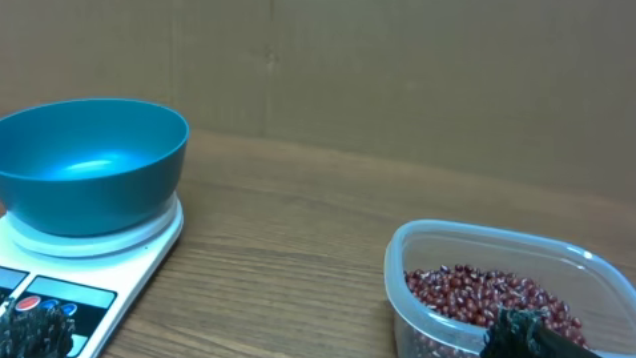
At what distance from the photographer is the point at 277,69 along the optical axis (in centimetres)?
59.2

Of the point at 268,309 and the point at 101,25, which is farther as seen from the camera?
the point at 101,25

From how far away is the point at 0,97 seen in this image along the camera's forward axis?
675mm

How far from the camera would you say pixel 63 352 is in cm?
9.0

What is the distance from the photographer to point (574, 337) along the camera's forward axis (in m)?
0.306

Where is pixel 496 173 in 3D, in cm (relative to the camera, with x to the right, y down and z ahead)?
(24.1, -0.7, 60.7)

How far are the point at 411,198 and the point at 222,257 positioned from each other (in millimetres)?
247

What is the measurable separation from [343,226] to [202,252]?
149mm

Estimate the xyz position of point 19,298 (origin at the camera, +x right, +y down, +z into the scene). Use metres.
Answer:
(-0.212, 0.085, 0.289)

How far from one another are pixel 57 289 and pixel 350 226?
27.5 centimetres

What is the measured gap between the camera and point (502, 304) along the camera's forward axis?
30.9 cm

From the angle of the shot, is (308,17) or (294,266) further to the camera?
(308,17)

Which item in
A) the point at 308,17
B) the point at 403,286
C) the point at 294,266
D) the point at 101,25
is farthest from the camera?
the point at 101,25

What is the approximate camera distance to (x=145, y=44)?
1.983 feet

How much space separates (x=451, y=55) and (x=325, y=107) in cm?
17.4

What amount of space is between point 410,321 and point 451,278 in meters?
0.084

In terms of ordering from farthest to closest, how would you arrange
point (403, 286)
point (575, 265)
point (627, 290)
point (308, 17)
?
point (308, 17) → point (575, 265) → point (627, 290) → point (403, 286)

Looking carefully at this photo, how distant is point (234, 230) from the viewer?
425 millimetres

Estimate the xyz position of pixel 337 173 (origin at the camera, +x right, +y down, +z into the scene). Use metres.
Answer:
(0.024, -0.007, 0.564)

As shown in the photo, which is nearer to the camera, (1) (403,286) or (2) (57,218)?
(1) (403,286)

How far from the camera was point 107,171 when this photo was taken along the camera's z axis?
0.413m

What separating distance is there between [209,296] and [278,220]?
12.9cm

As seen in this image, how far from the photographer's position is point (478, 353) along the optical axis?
0.246 meters
